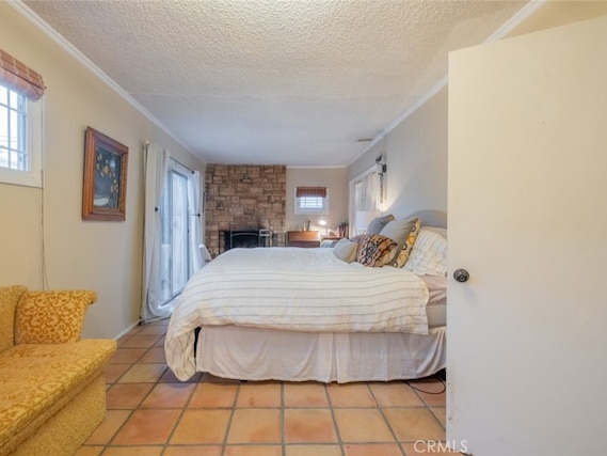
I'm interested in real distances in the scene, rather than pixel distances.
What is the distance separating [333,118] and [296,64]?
4.11ft

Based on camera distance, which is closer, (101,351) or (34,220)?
(101,351)

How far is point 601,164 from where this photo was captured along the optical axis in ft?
3.70

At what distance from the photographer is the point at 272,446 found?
4.62ft

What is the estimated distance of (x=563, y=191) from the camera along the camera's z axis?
1.19 meters

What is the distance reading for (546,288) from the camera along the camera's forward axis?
4.00 ft

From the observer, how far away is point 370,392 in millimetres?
1900

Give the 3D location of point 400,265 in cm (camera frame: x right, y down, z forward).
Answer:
(74, 29, 223)

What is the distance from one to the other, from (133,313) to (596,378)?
135 inches

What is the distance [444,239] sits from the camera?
208cm

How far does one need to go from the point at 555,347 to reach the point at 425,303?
72 centimetres

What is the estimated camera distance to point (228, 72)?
2270 mm

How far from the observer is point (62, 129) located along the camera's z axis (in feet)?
6.28

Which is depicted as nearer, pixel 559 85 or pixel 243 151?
pixel 559 85

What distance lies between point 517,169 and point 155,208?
3.24 meters

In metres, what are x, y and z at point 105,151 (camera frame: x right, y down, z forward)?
(-1.70, -0.65, 2.36)

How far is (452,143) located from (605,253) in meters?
0.69

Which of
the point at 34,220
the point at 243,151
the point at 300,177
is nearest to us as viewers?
the point at 34,220

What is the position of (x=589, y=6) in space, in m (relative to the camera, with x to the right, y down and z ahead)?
(1.35, -1.05, 1.43)

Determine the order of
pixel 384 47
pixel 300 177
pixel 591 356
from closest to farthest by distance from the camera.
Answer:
pixel 591 356 < pixel 384 47 < pixel 300 177

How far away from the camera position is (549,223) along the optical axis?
121 centimetres

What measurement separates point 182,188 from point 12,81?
3.18m

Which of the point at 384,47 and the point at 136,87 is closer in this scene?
the point at 384,47
